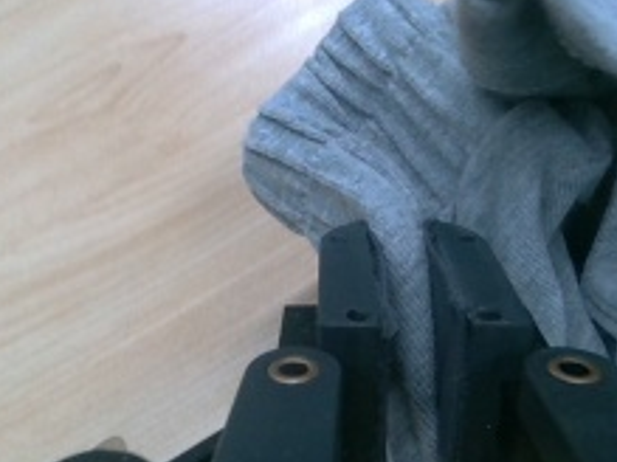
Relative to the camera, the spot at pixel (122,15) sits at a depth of 23.8 cm.
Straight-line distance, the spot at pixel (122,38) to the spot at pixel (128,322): 11.8 cm.
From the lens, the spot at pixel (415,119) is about 11.1 cm away.
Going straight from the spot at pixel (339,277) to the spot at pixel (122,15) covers 19.1 cm.
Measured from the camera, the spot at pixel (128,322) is 16.4 cm away.
